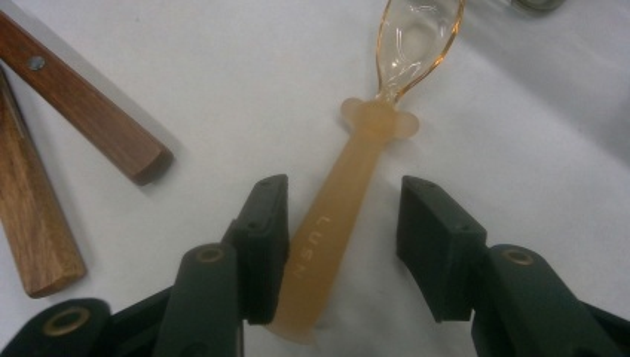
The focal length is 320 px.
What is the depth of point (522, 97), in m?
0.115
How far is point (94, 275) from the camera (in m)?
0.116
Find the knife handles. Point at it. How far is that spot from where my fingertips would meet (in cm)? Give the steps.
Where the fingertips would meet: at (340, 197), depth ≈ 11.2 cm
Knife handles: at (80, 112), depth ≈ 11.6 cm
Ahead = object depth - fingertip depth = 11.6 - 11.2 = 0.4 cm
Right of the fingertips ≈ -9.3 cm
Down from the fingertips ≈ -3.0 cm
Distance = √(ahead² + right² + down²) = √(0.4² + (-9.3)² + (-3.0)²) = 9.8 cm
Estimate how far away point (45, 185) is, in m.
0.117
